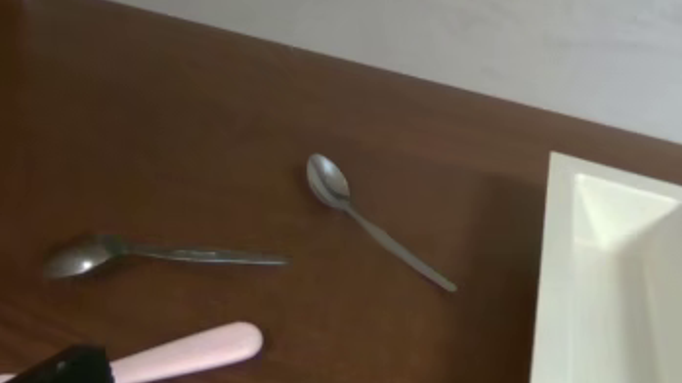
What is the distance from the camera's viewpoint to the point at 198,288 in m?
0.357

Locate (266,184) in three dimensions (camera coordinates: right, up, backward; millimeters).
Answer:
(-49, 5, -445)

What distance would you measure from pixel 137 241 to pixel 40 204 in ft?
0.232

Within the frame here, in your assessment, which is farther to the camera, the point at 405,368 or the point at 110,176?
the point at 110,176

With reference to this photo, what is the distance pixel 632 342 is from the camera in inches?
13.61

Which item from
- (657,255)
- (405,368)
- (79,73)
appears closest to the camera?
(405,368)

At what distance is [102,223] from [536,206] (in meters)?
0.289

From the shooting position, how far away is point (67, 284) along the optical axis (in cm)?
35.3

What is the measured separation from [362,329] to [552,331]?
0.343ft

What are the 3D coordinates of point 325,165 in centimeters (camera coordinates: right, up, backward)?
(-1.0, 1.9, -45.4)

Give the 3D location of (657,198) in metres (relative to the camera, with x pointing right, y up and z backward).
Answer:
(0.204, -0.005, -0.388)

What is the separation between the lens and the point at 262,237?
0.398m

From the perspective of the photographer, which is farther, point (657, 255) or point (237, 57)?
point (237, 57)

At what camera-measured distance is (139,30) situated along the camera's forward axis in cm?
65.1

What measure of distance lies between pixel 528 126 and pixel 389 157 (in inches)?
6.06

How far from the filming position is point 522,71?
1.907 ft

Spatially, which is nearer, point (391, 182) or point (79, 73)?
point (391, 182)

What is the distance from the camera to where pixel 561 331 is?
0.280 metres

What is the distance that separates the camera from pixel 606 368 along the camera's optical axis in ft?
1.082

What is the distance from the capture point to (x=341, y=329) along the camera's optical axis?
13.45 inches

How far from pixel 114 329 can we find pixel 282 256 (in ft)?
0.320

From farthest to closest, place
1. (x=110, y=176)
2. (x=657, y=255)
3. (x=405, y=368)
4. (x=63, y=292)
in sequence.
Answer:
(x=110, y=176) → (x=657, y=255) → (x=63, y=292) → (x=405, y=368)

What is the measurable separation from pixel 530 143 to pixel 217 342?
0.330m
